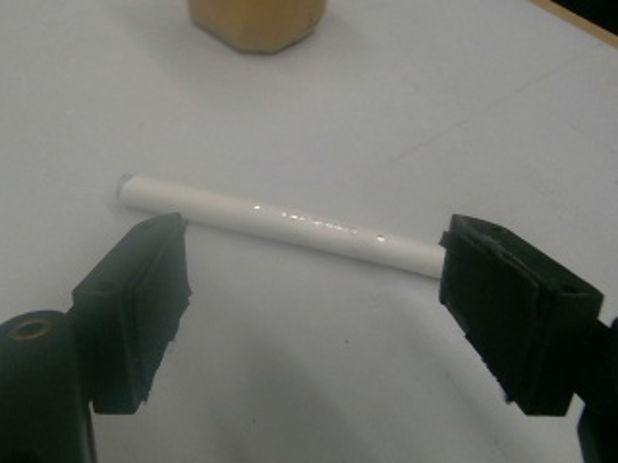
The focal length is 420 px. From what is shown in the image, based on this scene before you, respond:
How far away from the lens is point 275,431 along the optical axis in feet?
0.403

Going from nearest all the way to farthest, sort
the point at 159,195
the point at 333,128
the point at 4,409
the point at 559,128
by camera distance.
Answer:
the point at 4,409 < the point at 159,195 < the point at 333,128 < the point at 559,128

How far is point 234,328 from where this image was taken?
138 millimetres

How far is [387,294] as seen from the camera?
0.161 metres

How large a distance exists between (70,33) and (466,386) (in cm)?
24.9

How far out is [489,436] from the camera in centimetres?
13.8

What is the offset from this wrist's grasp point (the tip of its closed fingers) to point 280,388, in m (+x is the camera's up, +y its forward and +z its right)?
(-0.043, 0.018, -0.010)

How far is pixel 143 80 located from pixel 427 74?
0.171 m

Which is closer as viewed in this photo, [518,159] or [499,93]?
[518,159]

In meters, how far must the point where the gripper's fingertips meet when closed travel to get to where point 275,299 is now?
0.042

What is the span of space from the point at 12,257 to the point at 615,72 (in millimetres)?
407

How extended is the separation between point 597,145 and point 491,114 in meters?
0.067

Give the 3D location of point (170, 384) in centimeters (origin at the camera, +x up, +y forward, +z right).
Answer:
(-4.6, 12.3, -4.1)

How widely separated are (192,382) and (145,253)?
63 mm

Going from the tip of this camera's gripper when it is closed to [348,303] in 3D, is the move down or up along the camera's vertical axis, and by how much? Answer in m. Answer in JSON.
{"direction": "down", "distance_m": 0.020}

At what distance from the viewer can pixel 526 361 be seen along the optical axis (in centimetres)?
7.5

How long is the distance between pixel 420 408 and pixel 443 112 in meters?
0.169

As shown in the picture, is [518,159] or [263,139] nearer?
[263,139]

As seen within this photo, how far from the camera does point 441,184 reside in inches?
8.13

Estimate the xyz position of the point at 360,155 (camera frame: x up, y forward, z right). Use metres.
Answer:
(0.037, 0.206, 0.024)

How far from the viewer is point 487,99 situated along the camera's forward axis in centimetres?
26.6

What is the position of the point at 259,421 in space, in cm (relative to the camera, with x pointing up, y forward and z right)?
(-5.6, 12.3, -1.5)

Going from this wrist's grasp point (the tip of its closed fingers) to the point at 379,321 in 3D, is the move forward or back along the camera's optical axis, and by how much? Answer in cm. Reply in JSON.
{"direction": "forward", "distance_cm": 4.0}

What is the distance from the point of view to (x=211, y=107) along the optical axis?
203 millimetres

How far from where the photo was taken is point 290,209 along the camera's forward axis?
16.0cm

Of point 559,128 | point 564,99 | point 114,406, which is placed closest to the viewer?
point 114,406

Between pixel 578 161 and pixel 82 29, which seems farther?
pixel 578 161
